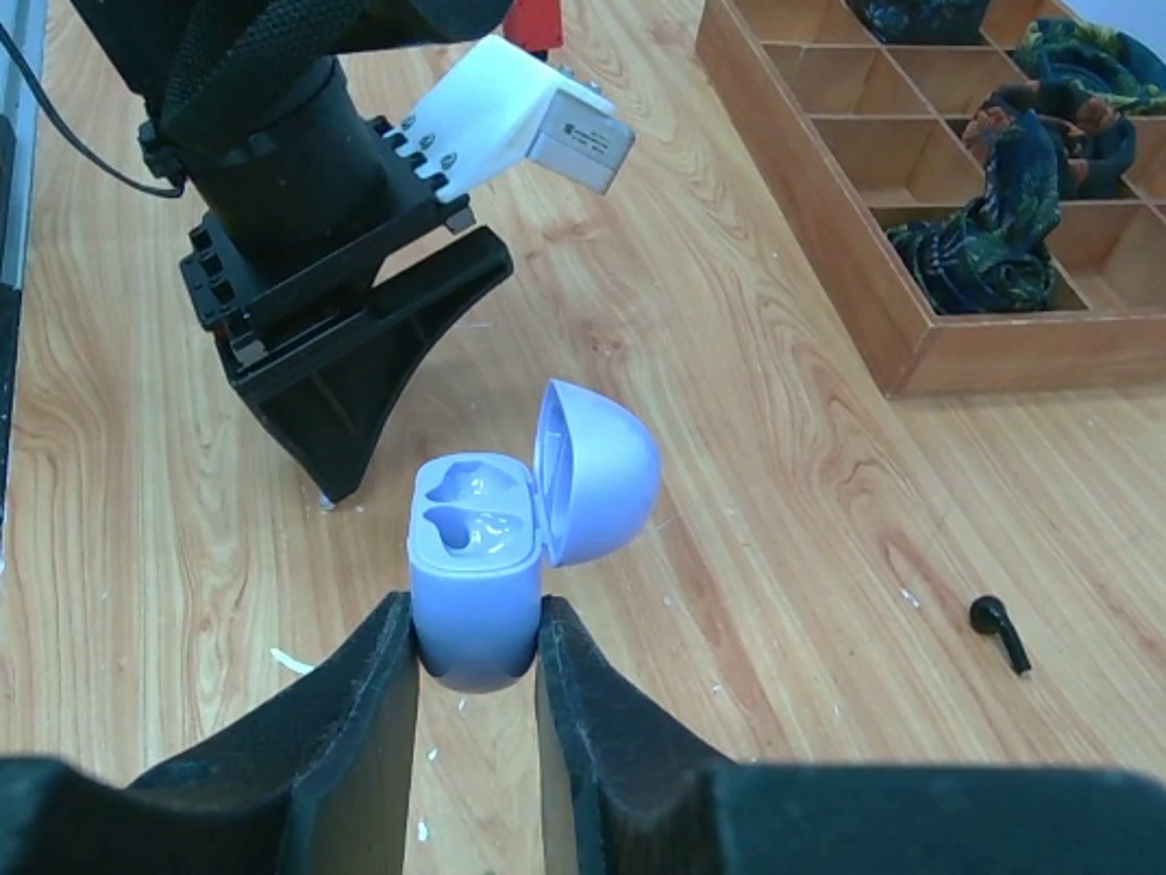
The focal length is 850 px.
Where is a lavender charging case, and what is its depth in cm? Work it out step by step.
Location: (490, 516)
Edge pixels: (418, 637), (610, 401)
Size in the image = √((610 − 418)² + (637 − 401)²) = 304 px
Actual size ≈ 4.7 cm
Distance = focal length × actual size / size in the image = 850 × 4.7 / 304 = 13.1 cm
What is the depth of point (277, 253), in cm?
26.8
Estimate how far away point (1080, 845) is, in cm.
3.2
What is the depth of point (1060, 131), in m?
0.476
